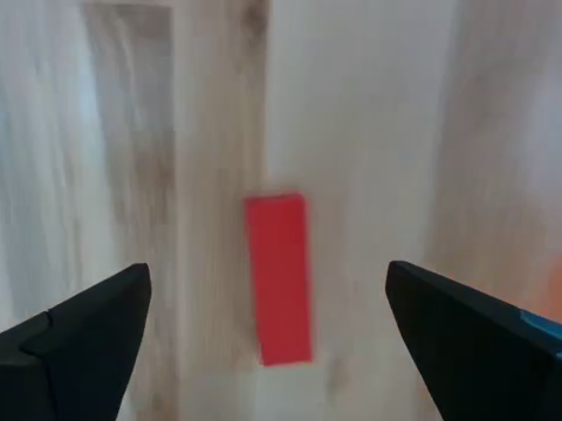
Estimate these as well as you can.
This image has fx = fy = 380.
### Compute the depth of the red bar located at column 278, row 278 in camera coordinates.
Approx. 18.9 centimeters.

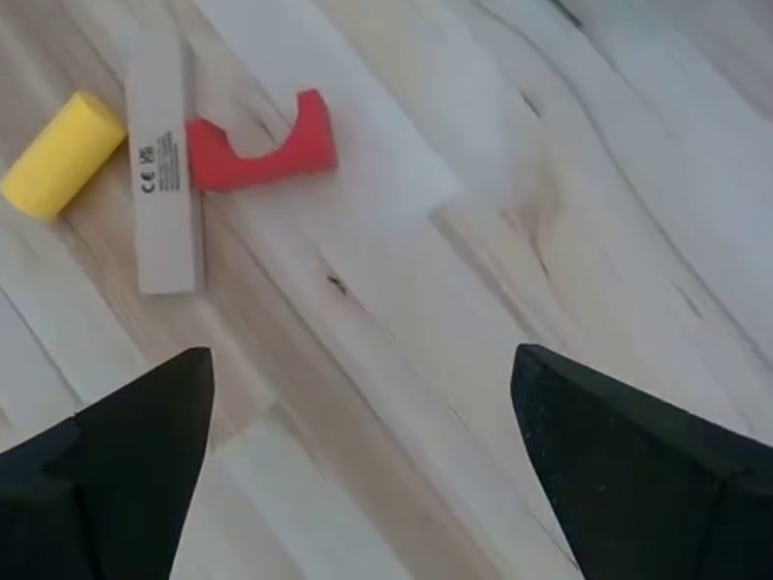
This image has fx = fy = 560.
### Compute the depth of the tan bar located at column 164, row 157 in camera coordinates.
Approx. 26.4 centimeters.

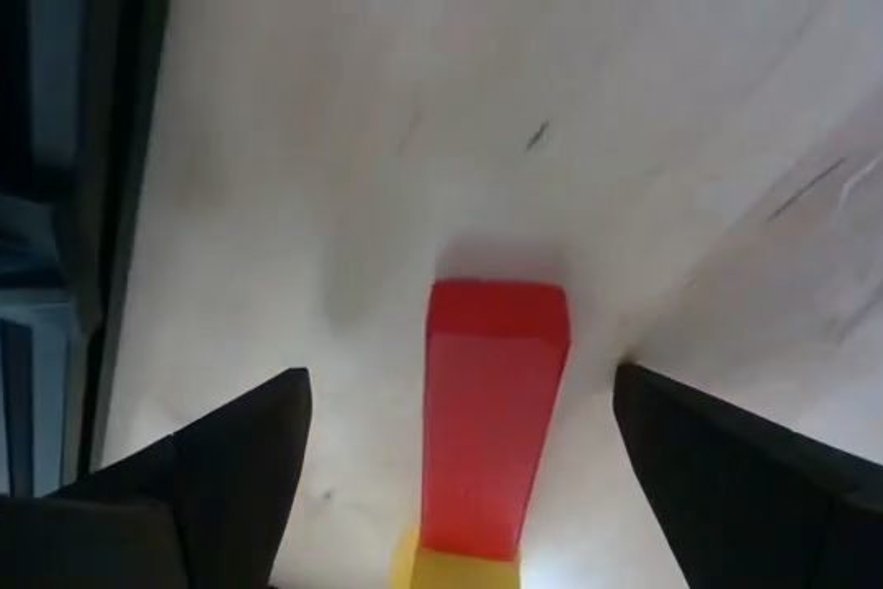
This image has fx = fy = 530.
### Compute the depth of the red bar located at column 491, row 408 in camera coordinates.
Approx. 10.0 centimeters.

